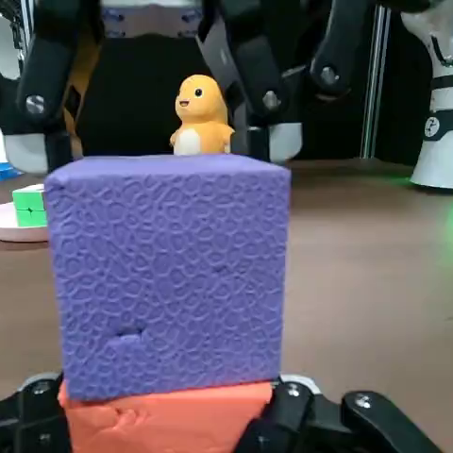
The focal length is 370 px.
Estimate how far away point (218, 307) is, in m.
0.089
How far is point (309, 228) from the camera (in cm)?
47.2
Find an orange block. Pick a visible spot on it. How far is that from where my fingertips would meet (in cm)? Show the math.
Where the fingertips would meet: pixel (176, 350), depth ≈ 15.6 cm
Orange block: pixel (166, 421), depth ≈ 9.5 cm
Ahead = object depth - fingertip depth = 9.5 - 15.6 = -6.1 cm
Right of the fingertips ≈ 0.1 cm
Down from the fingertips ≈ -0.1 cm
Distance = √(ahead² + right² + down²) = √((-6.1)² + 0.1² + (-0.1)²) = 6.1 cm
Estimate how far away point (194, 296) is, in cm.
8.7
